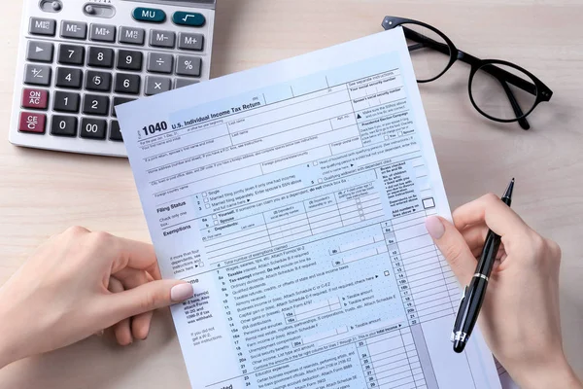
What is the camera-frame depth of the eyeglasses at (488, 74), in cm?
75.5
